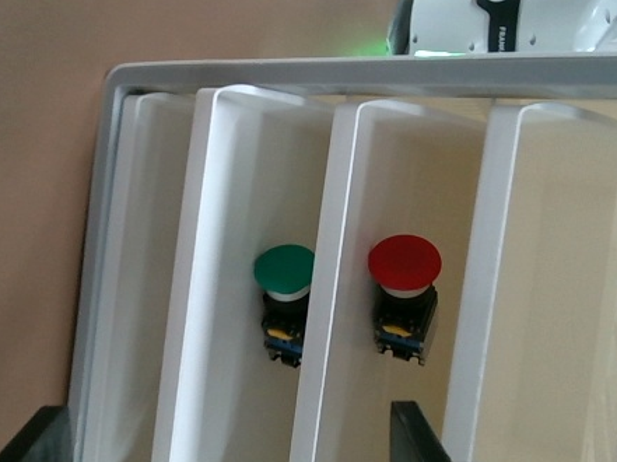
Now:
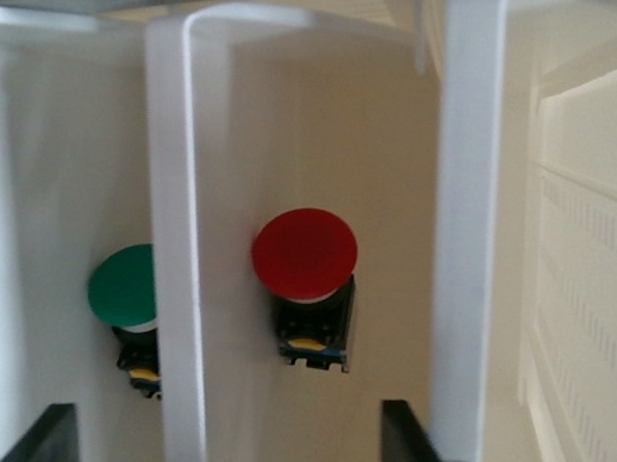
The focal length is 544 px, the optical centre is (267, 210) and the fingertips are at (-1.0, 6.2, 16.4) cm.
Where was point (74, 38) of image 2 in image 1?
[287, 107]
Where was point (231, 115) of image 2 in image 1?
[370, 165]
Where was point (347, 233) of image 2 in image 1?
[436, 254]
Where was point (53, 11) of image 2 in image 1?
[283, 92]
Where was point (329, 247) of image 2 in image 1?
[421, 262]
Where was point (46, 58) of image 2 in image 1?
[264, 116]
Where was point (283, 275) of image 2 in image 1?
[387, 274]
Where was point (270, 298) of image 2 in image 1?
[376, 294]
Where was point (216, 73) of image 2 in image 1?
[366, 138]
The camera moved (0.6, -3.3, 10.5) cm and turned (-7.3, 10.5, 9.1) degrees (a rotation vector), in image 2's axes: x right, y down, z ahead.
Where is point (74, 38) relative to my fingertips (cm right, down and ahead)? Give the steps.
Match in image 1: (287, 107)
Lens distortion: small
With the camera's turn undone = (287, 107) rotated by (7.3, -10.5, -9.1) degrees = (163, 37)
Disparity in x = 163 - 74 = 89 px
Pixels from centre = 163 - 267 = -104 px
Depth = (focal length * move right - pixels from centre * move ahead) / disparity = (544 * 0.6 - (-104) * 10.5) / 89 = (326.4 - (-1092)) / 89 = 1418.4 / 89 = 15.9 cm
Right of the camera = (x - centre x) * depth / focal length = (74 - 267) * 15.9 / 544 = -5.6 cm
Down from the camera = (y - centre y) * depth / focal length = (38 - 210) * 15.9 / 544 = -5.0 cm
Offset = (right, down, depth) - fingertips = (-5.6, -5.0, 15.9) - (-1.0, 6.2, 16.4) = (-4.6, -11.2, -0.5) cm
Between the fingers? no
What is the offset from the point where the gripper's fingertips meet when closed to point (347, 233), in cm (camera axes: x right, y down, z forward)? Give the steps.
Match in image 1: (436, 254)
Lens distortion: small
With the camera's turn undone = (436, 254) rotated by (7.3, -10.5, -9.1) degrees = (331, 166)
Disparity in y = 166 - 233 = -67 px
Pixels from centre = 166 - 210 = -44 px
Depth = (focal length * move down - pixels from centre * move ahead) / disparity = (544 * (-3.3) - (-44) * 10.5) / (-67) = (-1795.2 - (-462)) / (-67) = -1333.2 / (-67) = 19.9 cm
Right of the camera = (x - centre x) * depth / focal length = (347 - 267) * 19.9 / 544 = 2.9 cm
Down from the camera = (y - centre y) * depth / focal length = (233 - 210) * 19.9 / 544 = 0.8 cm
Offset = (right, down, depth) - fingertips = (2.9, 0.8, 19.9) - (-1.0, 6.2, 16.4) = (3.9, -5.4, 3.5) cm
Between the fingers? no
